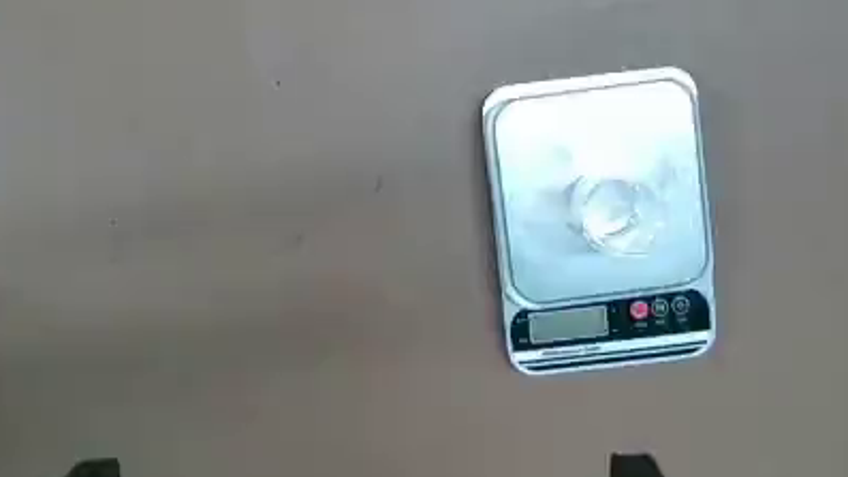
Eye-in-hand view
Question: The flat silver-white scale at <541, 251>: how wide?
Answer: 0.146 m

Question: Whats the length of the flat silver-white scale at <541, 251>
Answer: 0.207 m

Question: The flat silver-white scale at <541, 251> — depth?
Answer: 0.565 m

